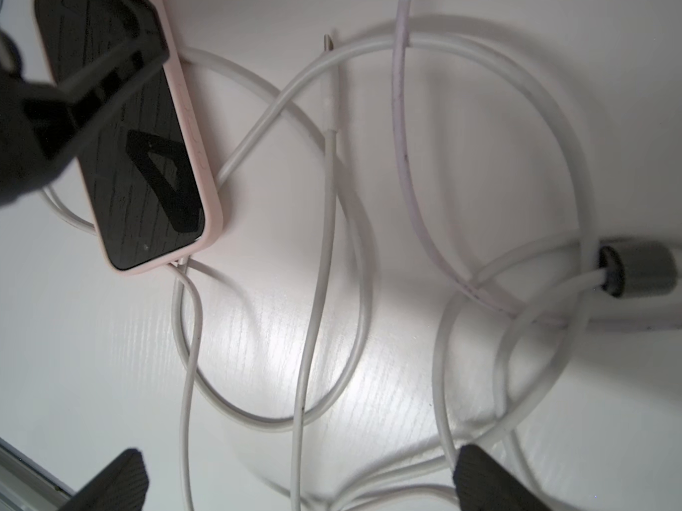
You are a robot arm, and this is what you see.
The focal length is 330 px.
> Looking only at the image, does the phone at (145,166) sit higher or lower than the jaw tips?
higher
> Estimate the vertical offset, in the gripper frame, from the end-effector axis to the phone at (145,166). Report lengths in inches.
2.3 up
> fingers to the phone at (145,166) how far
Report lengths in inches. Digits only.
6.0
